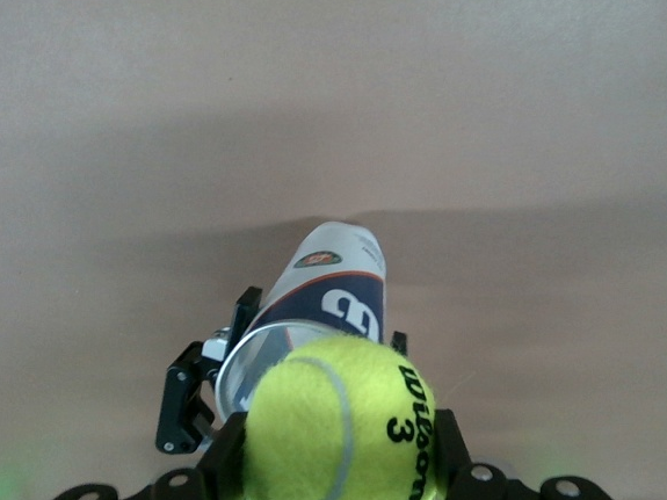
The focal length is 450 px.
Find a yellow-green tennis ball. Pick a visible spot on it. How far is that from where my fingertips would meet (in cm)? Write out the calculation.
Where the fingertips would meet: pixel (341, 428), depth ~ 16.4 cm
Yellow-green tennis ball: pixel (339, 422), depth ~ 12.4 cm
Ahead = object depth - fingertip depth = 12.4 - 16.4 = -4.0 cm
Right of the fingertips ~ 0.2 cm
Down from the fingertips ~ -1.6 cm
Distance = sqrt(ahead**2 + right**2 + down**2) = sqrt((-4.0)**2 + 0.2**2 + (-1.6)**2) = 4.3 cm
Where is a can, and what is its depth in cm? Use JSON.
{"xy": [328, 292], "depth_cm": 24.2}
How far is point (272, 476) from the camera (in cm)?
12.5
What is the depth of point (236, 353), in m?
0.232
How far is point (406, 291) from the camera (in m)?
0.436
